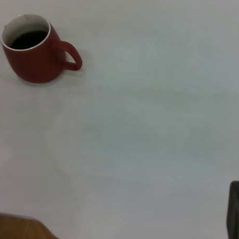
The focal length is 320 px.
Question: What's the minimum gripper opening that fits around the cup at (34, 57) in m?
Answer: 0.095

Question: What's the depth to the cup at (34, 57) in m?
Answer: 0.515

